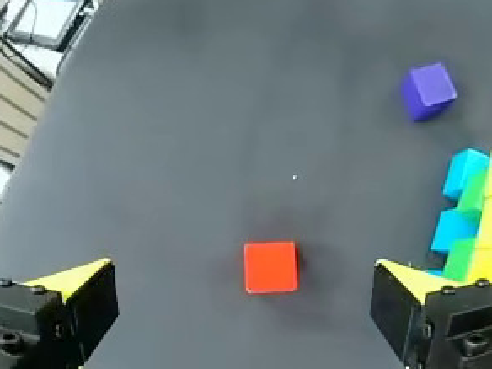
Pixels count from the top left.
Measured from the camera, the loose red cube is 20.0 cm away.
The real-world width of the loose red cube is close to 3.2 cm.
